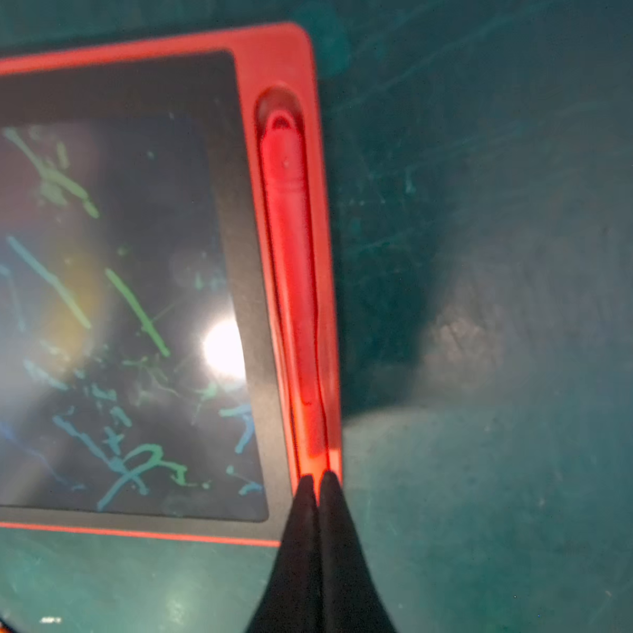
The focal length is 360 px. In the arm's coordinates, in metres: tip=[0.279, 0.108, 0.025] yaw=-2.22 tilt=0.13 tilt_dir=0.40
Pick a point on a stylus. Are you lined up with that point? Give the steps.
Stylus: at (288, 246)
Where the gripper would land: (315, 470)
Error right in the image ≈ -0.007 m
Error up in the image ≈ 0.062 m
Image right, in the arm's axes = (cos(yaw), sin(yaw)) = (cos(-2.22), sin(-2.22)) = (-0.605, -0.797)
Image up, in the arm's axes = (-sin(yaw), cos(yaw)) = (0.797, -0.605)
Move = error right × image right + error up × image up = -0.007 × (-0.605, -0.797) + 0.062 × (0.797, -0.605) = (0.054, -0.032) m
Target = tip + move = (0.279, 0.108) + (0.054, -0.032) = (0.333, 0.076) m
Distance to move = √(0.054² + (-0.032)²) = 0.063 m
Lined up (within 0.02 m)? 0.063 ≥ 0.02, so no
